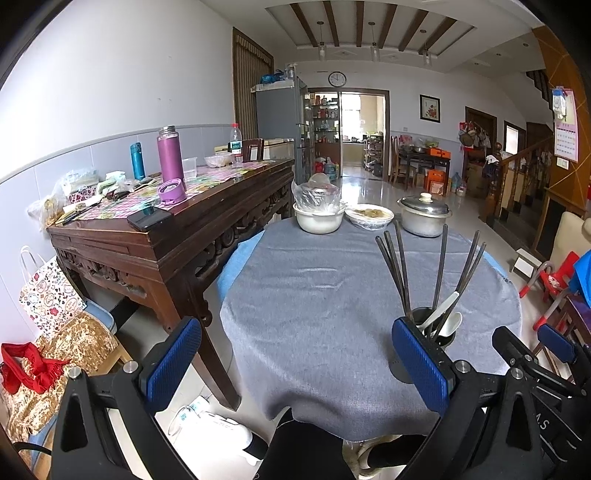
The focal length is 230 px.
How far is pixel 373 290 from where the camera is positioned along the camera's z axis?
49.2 centimetres

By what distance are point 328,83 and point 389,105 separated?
1.335 metres

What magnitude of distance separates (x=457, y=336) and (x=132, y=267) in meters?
0.695

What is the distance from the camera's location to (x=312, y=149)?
3.871 metres

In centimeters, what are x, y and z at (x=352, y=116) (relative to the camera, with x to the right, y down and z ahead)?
(126.8, -300.2, 419.2)

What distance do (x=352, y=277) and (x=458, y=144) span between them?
5.161m

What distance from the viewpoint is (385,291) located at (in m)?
0.485

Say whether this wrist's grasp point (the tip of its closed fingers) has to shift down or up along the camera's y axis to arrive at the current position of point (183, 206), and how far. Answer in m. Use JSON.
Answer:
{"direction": "up", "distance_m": 0.137}

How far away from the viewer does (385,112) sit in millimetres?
3770

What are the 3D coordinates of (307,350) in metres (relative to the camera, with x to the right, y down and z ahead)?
(0.021, 0.164, 0.362)

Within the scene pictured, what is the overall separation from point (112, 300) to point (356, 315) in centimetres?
152.1

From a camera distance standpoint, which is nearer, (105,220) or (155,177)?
(105,220)

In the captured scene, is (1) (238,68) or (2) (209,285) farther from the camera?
(1) (238,68)

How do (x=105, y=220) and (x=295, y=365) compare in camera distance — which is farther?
(x=105, y=220)

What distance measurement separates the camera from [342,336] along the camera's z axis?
0.385m

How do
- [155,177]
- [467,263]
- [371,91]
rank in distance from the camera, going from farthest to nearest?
[371,91]
[155,177]
[467,263]

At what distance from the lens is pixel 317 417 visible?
29.9 centimetres

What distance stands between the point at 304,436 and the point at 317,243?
53.3 cm

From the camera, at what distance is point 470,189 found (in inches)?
142.45

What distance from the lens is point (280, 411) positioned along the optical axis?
0.360 meters

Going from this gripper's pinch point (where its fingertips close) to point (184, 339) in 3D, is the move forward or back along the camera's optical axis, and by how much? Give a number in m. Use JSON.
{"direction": "back", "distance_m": 0.035}

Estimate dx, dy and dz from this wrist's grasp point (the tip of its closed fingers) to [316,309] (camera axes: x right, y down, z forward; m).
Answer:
(0.045, 0.078, 0.320)

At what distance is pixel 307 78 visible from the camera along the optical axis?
3.734 metres

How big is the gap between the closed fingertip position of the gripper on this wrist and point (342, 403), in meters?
0.241

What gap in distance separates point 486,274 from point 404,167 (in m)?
4.280

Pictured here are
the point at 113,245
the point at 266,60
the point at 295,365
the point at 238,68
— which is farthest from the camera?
the point at 266,60

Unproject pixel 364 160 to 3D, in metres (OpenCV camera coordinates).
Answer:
(1.583, -2.128, 4.697)
